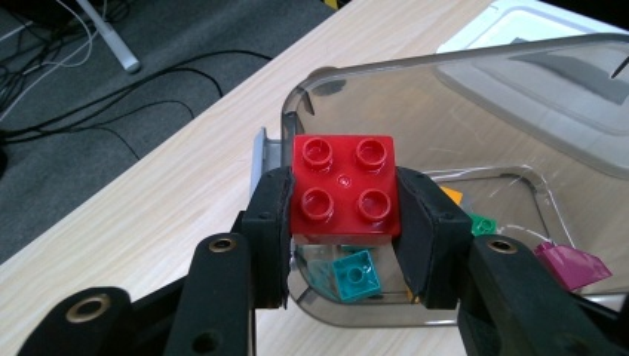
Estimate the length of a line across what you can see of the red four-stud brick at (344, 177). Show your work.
True span ≈ 3.6 cm
Endpoints: (344, 135), (344, 242)
Span in the image = 242 - 135 = 107 px
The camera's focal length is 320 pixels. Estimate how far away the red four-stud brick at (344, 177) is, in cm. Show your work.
Distance = focal length * true span / span in the image = 320 * 3.6 / 107 = 10.8 cm
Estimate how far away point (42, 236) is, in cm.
34.9
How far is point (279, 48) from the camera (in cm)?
139.6
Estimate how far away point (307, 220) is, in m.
0.09
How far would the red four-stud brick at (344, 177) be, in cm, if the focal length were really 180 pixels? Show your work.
Distance = focal length * true span / span in the image = 180 * 3.6 / 107 = 6.1 cm
